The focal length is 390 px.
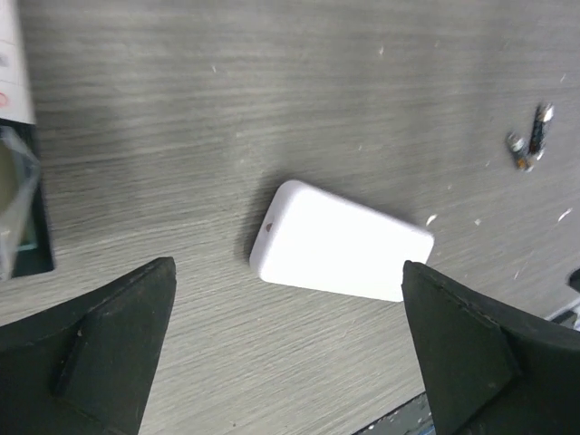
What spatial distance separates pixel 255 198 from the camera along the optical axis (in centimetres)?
20.0

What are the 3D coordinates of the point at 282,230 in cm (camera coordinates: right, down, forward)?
(-0.4, 0.6, 19.4)

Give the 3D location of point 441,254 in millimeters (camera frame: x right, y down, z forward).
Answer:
(122, 29, 312)

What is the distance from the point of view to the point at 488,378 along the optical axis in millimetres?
83

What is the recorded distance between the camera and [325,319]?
264 millimetres

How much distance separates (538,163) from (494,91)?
114 mm

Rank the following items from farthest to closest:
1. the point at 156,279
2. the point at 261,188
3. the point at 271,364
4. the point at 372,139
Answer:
1. the point at 271,364
2. the point at 372,139
3. the point at 261,188
4. the point at 156,279

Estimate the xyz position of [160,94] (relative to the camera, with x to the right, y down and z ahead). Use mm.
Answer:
(-52, -50, 159)

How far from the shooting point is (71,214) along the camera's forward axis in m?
0.16

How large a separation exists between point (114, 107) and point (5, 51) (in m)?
0.04

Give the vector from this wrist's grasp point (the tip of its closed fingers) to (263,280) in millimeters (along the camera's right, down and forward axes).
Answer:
(-12, 14, 52)

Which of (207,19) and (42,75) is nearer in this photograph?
(42,75)

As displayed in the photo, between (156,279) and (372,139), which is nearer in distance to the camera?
(156,279)

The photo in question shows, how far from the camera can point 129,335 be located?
0.11 m

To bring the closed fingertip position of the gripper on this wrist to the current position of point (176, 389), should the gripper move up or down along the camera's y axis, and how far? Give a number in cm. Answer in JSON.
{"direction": "down", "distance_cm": 7.6}

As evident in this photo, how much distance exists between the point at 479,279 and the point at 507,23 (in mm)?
218

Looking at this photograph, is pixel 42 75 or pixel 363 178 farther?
pixel 363 178

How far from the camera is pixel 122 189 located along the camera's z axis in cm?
16.4

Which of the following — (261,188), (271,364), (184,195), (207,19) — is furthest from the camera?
(271,364)

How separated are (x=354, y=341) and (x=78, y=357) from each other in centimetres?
23.5

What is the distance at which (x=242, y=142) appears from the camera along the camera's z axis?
0.609ft

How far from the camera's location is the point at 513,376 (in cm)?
7.3

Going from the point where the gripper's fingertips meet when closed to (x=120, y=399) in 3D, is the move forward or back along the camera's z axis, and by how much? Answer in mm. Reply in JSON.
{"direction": "back", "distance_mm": 46}

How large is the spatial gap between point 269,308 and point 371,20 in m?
0.17

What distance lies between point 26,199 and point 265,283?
0.13 m

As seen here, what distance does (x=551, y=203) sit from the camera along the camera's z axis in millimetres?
392

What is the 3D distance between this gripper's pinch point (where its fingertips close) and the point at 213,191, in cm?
5.9
